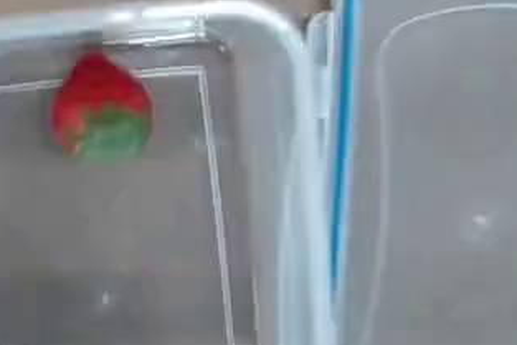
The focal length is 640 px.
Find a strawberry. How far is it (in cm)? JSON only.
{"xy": [99, 103], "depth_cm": 18.9}
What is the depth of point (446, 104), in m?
0.227
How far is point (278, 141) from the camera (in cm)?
20.8
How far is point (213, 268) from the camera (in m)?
0.234
